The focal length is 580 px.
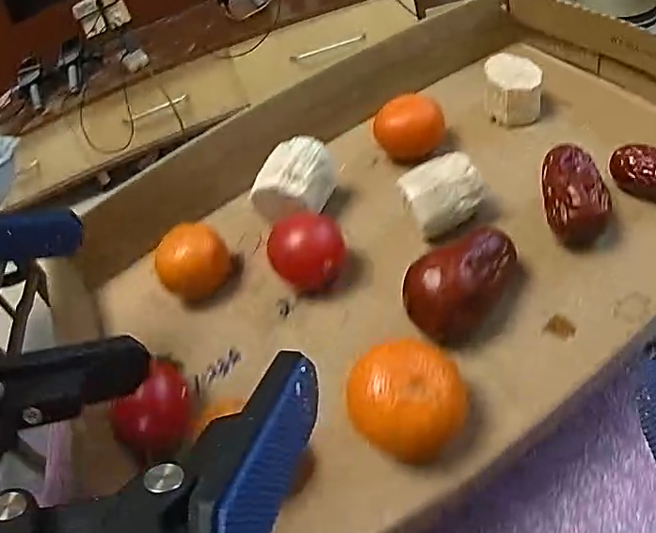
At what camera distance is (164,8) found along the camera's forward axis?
74.74 inches

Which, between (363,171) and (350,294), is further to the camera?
(363,171)

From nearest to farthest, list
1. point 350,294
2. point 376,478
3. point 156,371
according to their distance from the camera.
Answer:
point 376,478 → point 156,371 → point 350,294

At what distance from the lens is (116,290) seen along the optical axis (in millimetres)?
281

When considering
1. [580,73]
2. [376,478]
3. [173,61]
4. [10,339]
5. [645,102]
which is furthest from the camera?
[173,61]

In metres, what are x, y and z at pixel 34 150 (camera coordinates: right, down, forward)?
(-0.985, -0.341, 1.706)

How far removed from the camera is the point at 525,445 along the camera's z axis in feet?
0.50

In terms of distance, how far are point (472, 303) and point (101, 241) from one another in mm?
187

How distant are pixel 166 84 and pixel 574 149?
5.322 ft

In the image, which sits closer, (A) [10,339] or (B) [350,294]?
(B) [350,294]

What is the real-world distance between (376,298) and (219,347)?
6.7cm

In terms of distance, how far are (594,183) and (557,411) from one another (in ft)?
0.33

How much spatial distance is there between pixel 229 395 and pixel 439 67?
216 millimetres

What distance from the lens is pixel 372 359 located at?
0.567 feet

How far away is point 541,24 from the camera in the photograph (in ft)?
0.98

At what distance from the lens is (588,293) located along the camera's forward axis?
0.20m

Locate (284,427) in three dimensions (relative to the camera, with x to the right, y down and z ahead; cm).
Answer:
(-0.9, 2.9, 10.5)

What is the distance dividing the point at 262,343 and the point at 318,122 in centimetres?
13.1

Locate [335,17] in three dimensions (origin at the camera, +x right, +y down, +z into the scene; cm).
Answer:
(-0.2, -72.2, 159.8)

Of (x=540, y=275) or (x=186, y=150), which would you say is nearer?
(x=540, y=275)

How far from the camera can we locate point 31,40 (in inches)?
73.73

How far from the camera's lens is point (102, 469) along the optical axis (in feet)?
0.58

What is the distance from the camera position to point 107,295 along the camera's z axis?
280 millimetres
